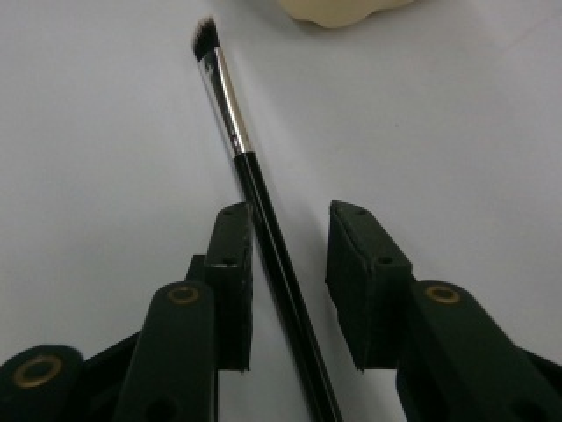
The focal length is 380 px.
Question: Please tell me whether point 206,95 or point 241,287 is farther from the camera.
Answer: point 206,95

Question: What's the camera's distance to point 252,62?
Answer: around 13.6 centimetres

Question: Camera distance of point 417,254?
Answer: around 12.0 centimetres

Question: What depth does the camera see point 211,72 at?
Answer: around 13.2 centimetres

Question: Estimate the true distance between point 206,95 and point 503,291.
Answer: around 11.3 centimetres

Question: Find the depth of point 503,291.
Answer: around 12.0 centimetres

